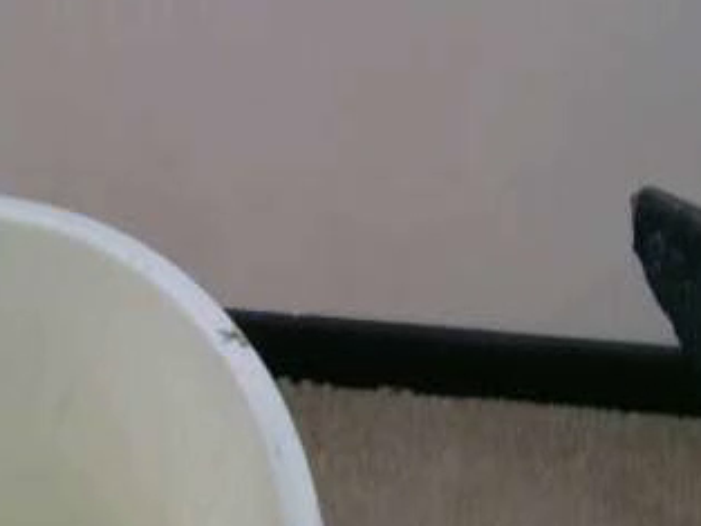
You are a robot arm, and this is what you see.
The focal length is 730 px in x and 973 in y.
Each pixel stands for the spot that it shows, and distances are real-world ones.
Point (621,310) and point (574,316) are 3.8cm apart.
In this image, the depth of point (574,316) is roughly 65.0cm.
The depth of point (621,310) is 65.2cm.
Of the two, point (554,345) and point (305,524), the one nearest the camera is point (305,524).
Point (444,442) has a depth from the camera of 63.2cm.
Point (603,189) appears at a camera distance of 60.0cm.
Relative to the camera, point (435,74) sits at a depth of 54.2cm.
